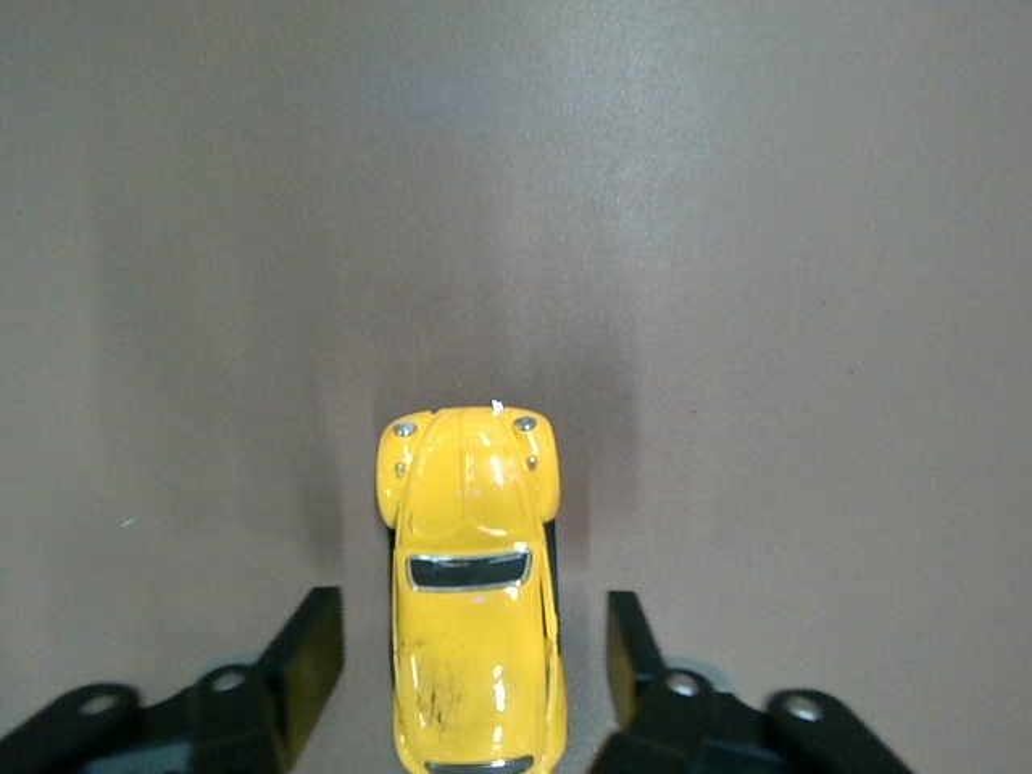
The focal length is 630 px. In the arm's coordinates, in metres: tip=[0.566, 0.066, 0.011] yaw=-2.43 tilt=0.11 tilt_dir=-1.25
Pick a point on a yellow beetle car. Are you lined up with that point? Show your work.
Yellow beetle car: pixel (474, 605)
Where the gripper would land: (478, 616)
Offset right in the picture ≈ -0.001 m
Offset up in the picture ≈ 0.011 m
Picture right, in the arm's axes = (cos(yaw), sin(yaw)) = (cos(-2.43), sin(-2.43)) = (-0.757, -0.653)
Picture up, in the arm's axes = (-sin(yaw), cos(yaw)) = (0.653, -0.757)
Move = offset right × picture right + offset up × picture up = -0.001 × (-0.757, -0.653) + 0.011 × (0.653, -0.757) = (0.008, -0.008) m
New position = tip + move = (0.566, 0.066) + (0.008, -0.008) = (0.574, 0.058) m
Distance to move = √(0.008² + (-0.008)²) = 0.011 m
Lined up (within 0.02 m)? 0.011 < 0.02, so yes
